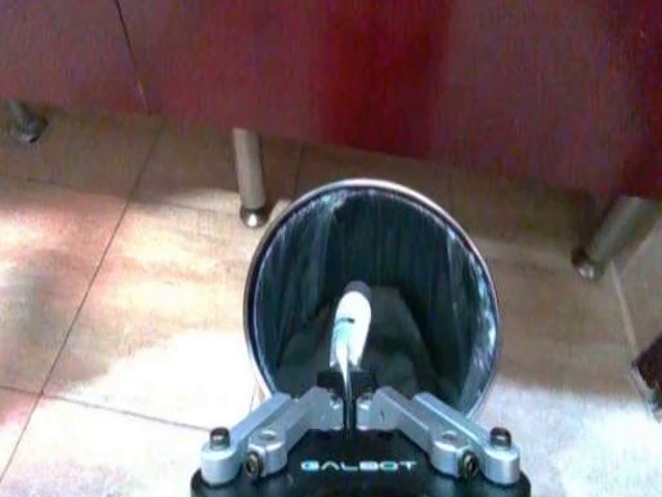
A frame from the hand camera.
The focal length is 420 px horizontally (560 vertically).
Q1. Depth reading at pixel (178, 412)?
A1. 593 mm

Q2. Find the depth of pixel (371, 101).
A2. 546 mm

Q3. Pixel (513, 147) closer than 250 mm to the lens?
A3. No

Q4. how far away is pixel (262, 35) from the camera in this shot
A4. 514 mm

